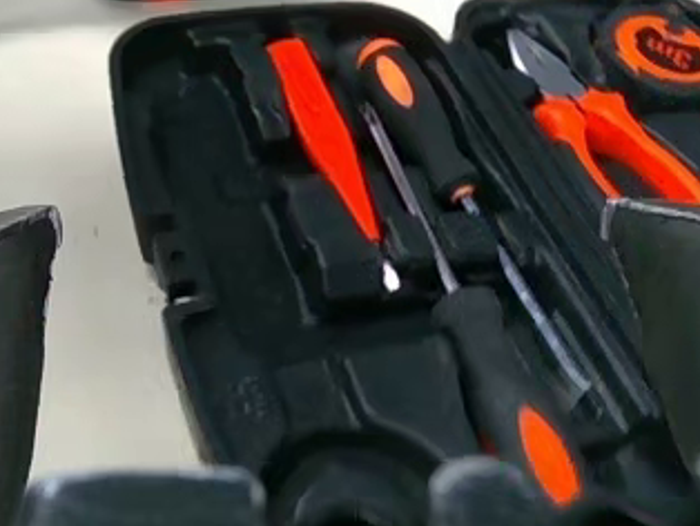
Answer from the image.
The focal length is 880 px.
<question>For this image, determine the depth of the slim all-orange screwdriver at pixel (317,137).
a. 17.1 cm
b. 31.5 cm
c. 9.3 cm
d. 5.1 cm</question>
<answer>b</answer>
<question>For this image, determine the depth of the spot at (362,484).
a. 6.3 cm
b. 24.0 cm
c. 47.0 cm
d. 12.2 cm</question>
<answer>b</answer>
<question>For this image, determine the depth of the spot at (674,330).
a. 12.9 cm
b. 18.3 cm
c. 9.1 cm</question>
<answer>c</answer>
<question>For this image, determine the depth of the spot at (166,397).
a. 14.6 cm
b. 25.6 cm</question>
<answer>b</answer>
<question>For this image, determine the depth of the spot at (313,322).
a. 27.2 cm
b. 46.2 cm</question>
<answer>a</answer>
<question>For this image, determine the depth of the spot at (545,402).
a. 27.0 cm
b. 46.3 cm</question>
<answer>a</answer>
